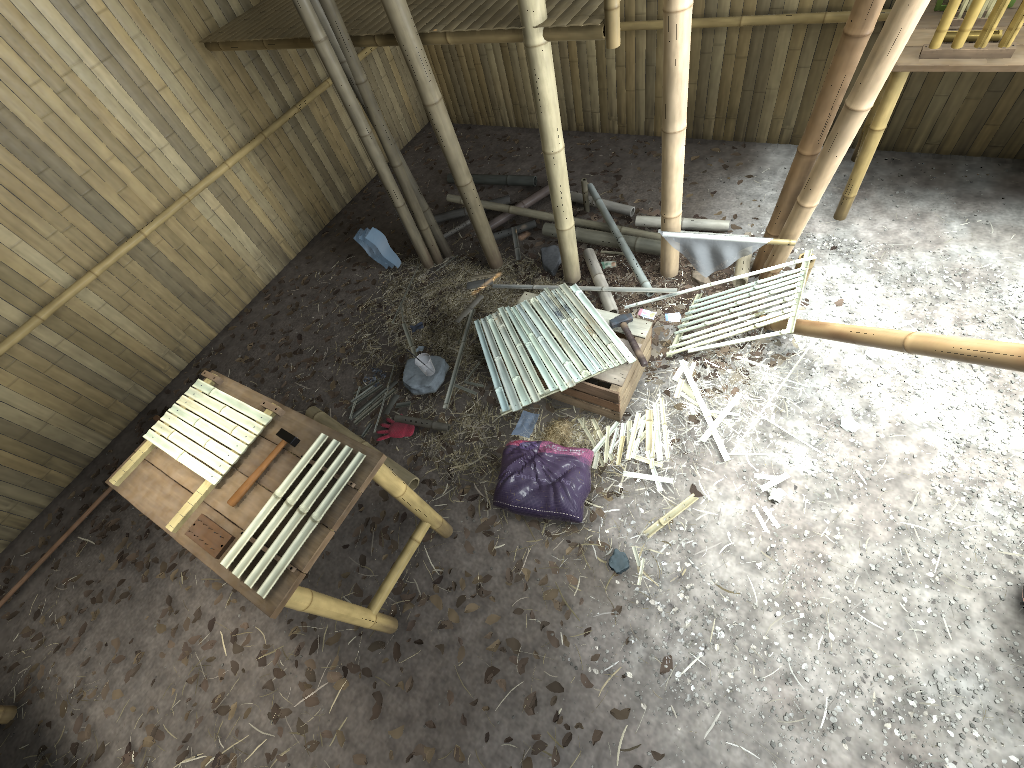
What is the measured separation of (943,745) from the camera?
1313 mm

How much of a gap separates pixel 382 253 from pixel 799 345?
2.388 meters

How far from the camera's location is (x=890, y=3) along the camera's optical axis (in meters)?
2.207

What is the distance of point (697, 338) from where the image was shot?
217.3cm

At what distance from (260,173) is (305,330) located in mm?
1111

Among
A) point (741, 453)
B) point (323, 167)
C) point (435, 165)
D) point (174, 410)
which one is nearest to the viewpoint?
point (174, 410)

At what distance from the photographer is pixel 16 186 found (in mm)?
2126

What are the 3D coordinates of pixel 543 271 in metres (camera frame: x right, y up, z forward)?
(0.188, 0.670, 2.745)

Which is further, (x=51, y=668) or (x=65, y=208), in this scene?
(x=65, y=208)

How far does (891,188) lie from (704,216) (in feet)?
3.152

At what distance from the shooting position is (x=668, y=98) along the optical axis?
5.829ft

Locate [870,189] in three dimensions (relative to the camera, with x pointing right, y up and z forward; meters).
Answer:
(1.978, 1.073, 2.541)

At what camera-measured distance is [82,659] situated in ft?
6.672

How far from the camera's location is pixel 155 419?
8.827 feet

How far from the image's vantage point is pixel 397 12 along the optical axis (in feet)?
5.813

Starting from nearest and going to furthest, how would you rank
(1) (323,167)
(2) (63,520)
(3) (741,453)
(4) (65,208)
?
1. (3) (741,453)
2. (4) (65,208)
3. (2) (63,520)
4. (1) (323,167)

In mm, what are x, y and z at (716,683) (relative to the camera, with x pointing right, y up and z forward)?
(667, -976, 1502)

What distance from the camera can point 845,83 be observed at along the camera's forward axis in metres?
1.574

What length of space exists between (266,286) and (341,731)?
9.165ft

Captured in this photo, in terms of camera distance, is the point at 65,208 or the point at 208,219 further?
the point at 208,219

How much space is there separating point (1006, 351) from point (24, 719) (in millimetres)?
3661

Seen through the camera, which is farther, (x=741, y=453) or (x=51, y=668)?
(x=51, y=668)

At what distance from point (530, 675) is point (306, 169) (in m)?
3.432
